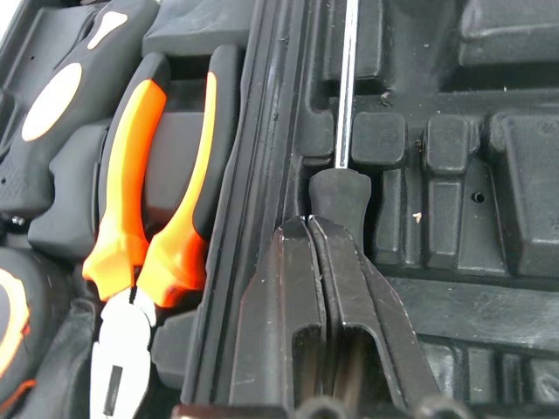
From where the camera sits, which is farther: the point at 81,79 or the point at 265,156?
the point at 81,79

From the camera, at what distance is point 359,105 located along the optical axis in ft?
0.400

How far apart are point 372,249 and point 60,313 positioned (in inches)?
4.27

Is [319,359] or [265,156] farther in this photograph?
[265,156]

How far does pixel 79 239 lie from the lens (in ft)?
0.405

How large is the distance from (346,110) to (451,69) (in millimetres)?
39

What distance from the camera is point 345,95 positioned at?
0.391ft

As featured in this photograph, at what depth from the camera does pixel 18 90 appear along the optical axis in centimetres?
16.2

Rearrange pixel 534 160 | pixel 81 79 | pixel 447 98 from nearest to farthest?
pixel 534 160 → pixel 447 98 → pixel 81 79

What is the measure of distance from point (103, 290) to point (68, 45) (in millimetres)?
125

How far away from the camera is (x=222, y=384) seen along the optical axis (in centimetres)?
9.3

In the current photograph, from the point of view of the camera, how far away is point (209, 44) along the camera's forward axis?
14.1cm

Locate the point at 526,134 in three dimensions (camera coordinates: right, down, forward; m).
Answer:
(0.071, -0.022, 0.098)

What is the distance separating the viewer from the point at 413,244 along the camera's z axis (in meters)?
0.099

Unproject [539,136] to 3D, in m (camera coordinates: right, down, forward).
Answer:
(0.074, -0.021, 0.097)

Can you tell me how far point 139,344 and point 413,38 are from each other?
0.139m

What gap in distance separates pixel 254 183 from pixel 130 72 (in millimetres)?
86

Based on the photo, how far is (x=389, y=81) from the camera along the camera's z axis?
4.80 inches

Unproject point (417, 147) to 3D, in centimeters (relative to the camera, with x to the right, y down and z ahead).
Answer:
(4.4, -2.0, 11.1)

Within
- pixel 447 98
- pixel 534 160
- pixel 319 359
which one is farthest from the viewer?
pixel 447 98

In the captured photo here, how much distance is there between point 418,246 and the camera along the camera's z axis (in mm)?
99

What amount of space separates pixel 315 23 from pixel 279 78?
0.097ft

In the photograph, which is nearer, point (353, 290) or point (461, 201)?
point (353, 290)
